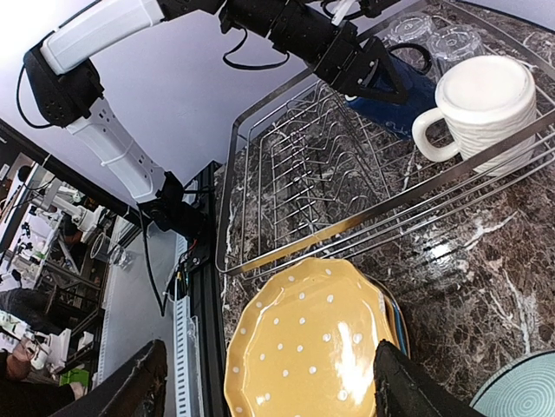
Lining up with the dark navy mug at (395, 117) — what's the left/right and up/down move for the gripper in m? Return JSON. Use signs: + is right and up.
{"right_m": 0.141, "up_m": 0.049}
From the tips of the fingers, how far is it to the dish rack at (309, 182) in m? Return JSON.
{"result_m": 0.394}
The cream ribbed mug at (486, 95) vs the yellow white-dotted plate at (309, 334), closer to tool tip? Return JSON.
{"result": "yellow white-dotted plate"}
What is the projected distance from the fingertips to the dark navy mug at (395, 117) along the approach direction in m? Return JSON.
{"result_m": 0.258}
